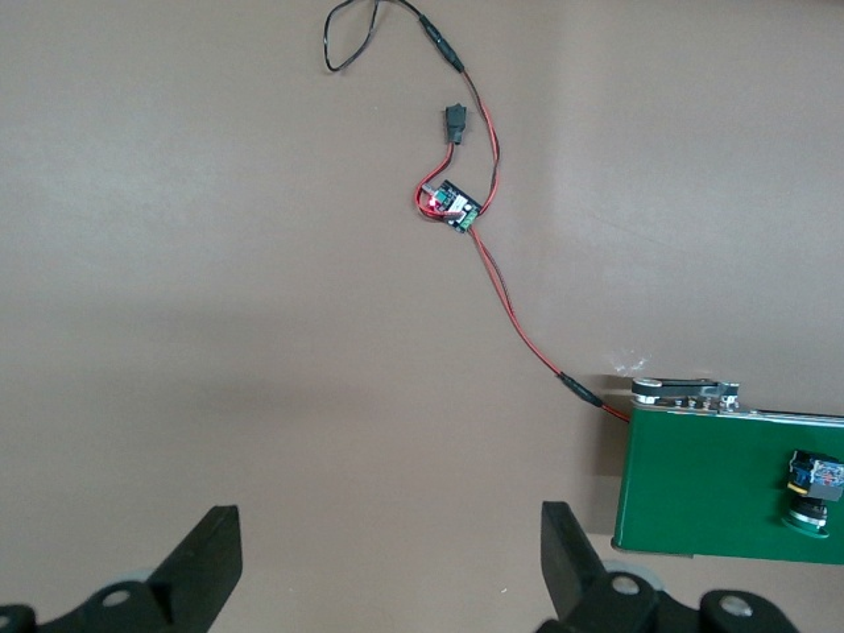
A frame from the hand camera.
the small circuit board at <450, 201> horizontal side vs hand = right
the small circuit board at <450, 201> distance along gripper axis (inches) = 15.2
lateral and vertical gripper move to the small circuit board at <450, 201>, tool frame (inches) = right: 1.4; up: 6.1
